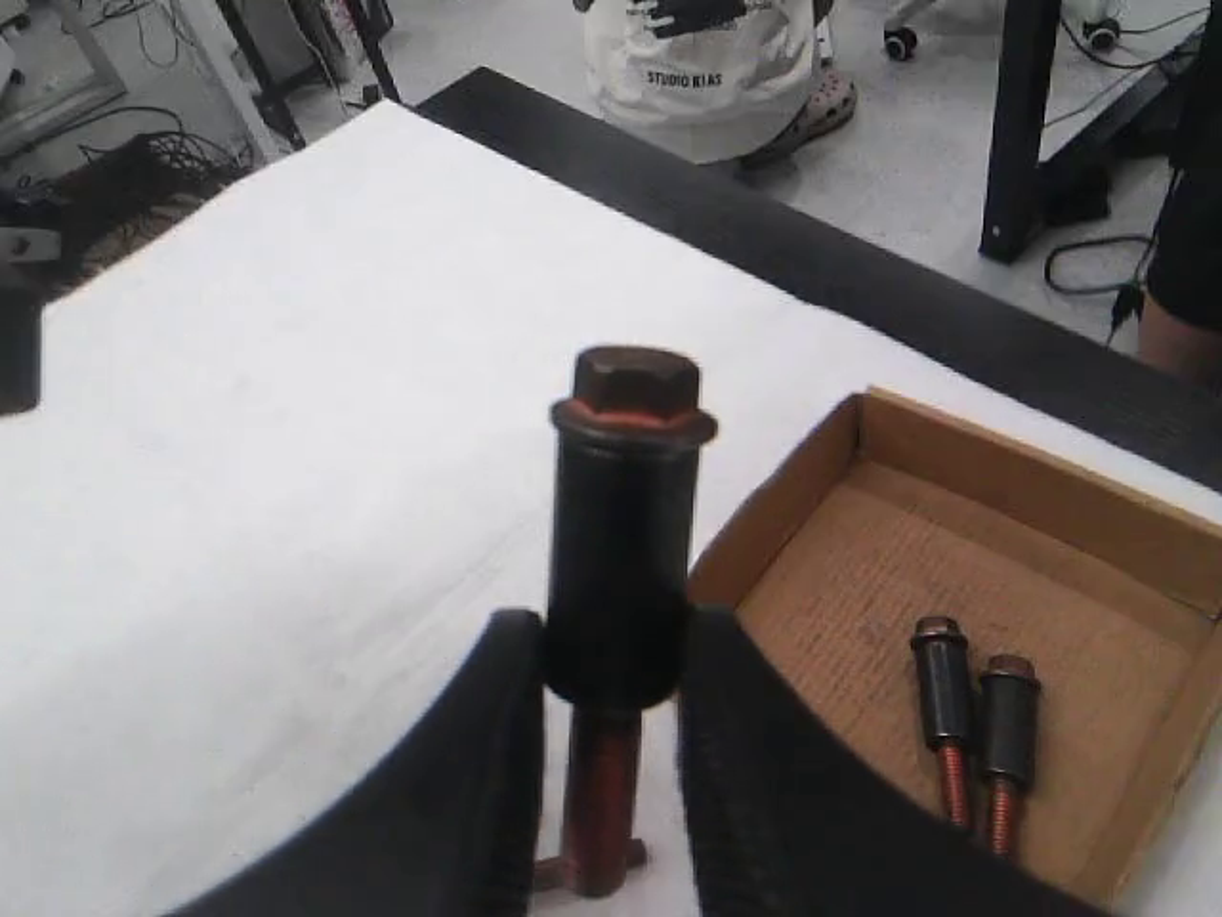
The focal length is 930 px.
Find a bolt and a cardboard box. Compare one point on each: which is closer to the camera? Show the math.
Bolt: pixel (940, 644), depth ≈ 33.8 cm
Cardboard box: pixel (905, 514), depth ≈ 39.5 cm
Depths: 33.8 < 39.5
Answer: bolt
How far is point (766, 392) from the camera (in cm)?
45.9
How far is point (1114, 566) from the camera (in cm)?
36.0
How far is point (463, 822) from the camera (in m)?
0.070
